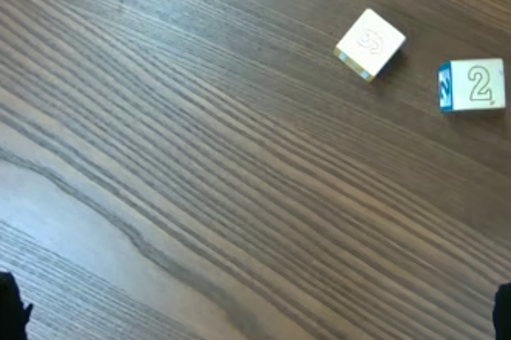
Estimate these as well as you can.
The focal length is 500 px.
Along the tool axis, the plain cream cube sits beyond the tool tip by 8.5 inches.
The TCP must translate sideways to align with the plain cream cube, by 2.4 inches right.
